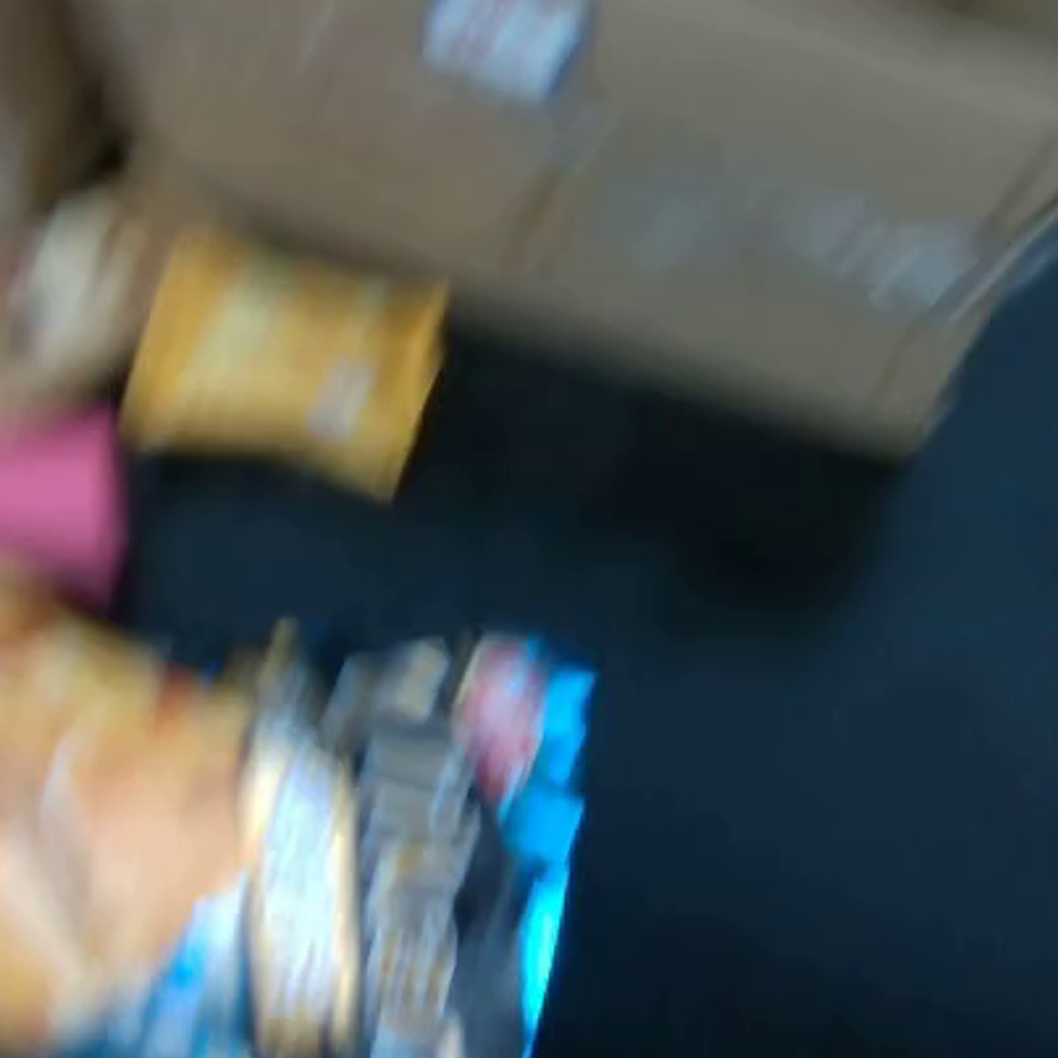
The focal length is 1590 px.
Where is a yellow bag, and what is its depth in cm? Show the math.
Location: (282, 358)
Opposite edges: (144, 329), (427, 398)
Size in the image = √((427 - 144)² + (398 - 329)²) = 291 px
Real size ≈ 8.8 cm
Depth = focal length × real size / size in the image = 1590 × 8.8 / 291 = 48.1 cm
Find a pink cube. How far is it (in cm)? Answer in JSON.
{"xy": [43, 502], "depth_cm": 45.2}
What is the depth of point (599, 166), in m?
0.431
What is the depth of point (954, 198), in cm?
40.4
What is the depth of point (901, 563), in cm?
50.1
